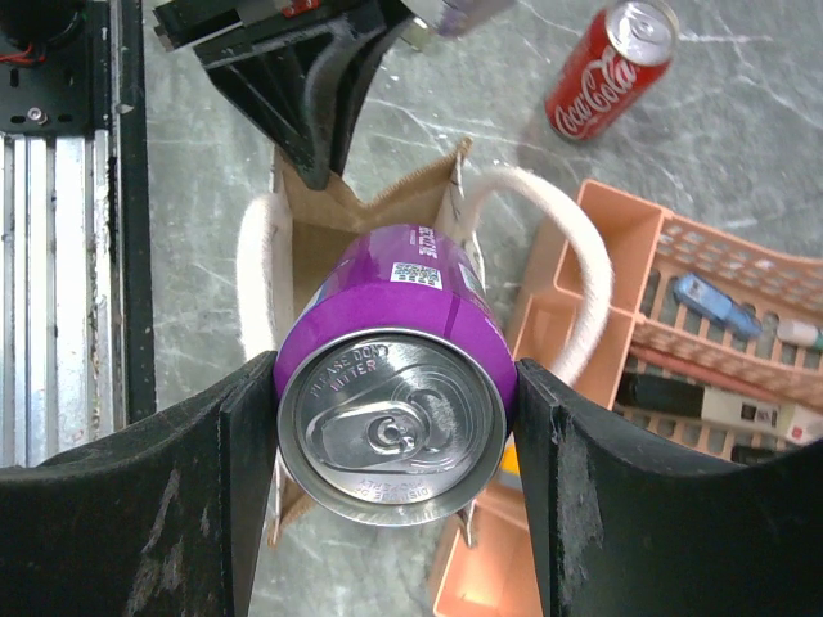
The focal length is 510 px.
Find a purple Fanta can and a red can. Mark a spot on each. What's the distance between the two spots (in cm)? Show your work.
Purple Fanta can: pixel (395, 375), depth: about 11.4 cm
Red can: pixel (624, 52), depth: about 34.3 cm
Difference in the image plane: about 23.8 cm
Depth difference = 34.3 - 11.4 = 22.9 cm
Distance = sqrt(difference in the image plane^2 + depth difference^2) = sqrt(23.8^2 + 22.9^2) = 33.0 cm
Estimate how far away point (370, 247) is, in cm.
15.7
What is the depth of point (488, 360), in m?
0.118
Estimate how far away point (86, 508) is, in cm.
5.2
